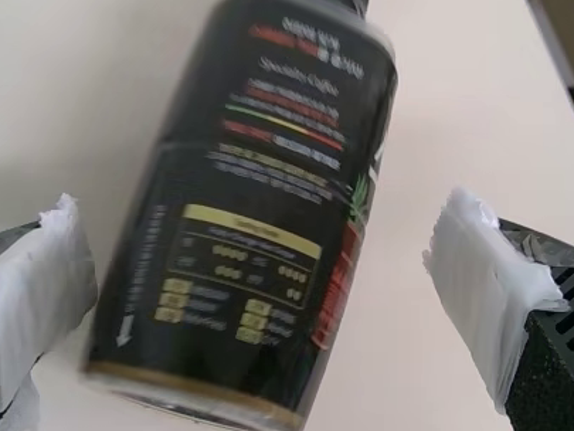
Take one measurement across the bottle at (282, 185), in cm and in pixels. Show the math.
True size ~ 5.5 cm
Edges: (156, 146), (368, 212)
Apparent size = sqrt((368 - 156)**2 + (212 - 146)**2) = 222 px
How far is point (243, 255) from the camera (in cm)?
12.2
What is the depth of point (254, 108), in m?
0.133
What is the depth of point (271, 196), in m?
0.127
